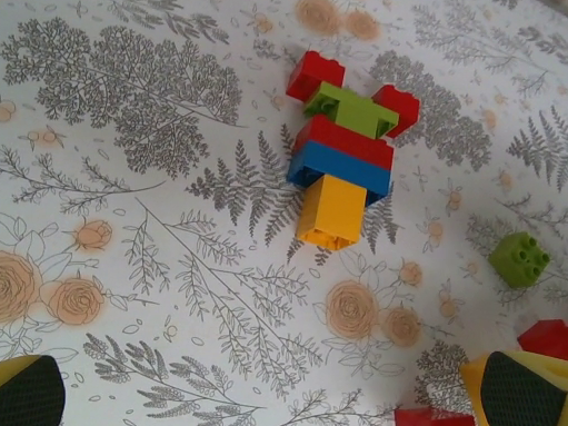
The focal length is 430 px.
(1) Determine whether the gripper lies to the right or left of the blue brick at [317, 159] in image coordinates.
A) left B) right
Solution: A
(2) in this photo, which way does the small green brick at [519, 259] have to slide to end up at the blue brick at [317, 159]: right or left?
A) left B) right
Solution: A
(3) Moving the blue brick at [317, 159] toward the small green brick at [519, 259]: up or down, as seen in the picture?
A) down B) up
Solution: A
